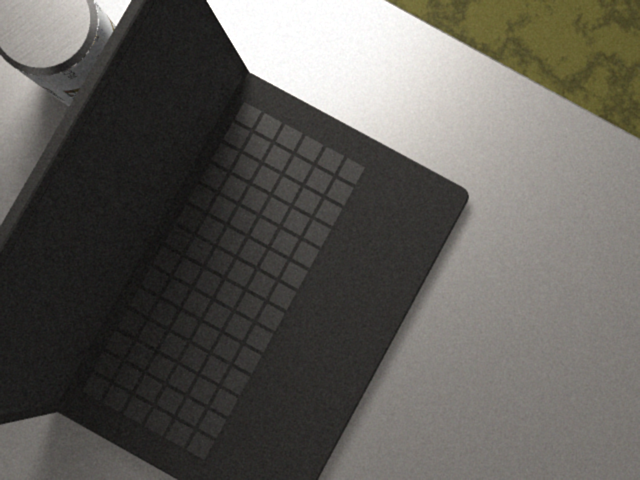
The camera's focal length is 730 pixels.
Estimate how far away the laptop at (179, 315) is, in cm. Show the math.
Real span ≈ 31.0 cm
Edges: (111, 442), (296, 97)
Apparent span = √((296 - 111)² + (442 - 97)²) = 391 px
Depth = focal length × real span / apparent span = 730 × 31.0 / 391 = 57.9 cm
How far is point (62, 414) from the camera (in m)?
0.573
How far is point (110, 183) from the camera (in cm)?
46.7
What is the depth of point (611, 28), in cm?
146.3
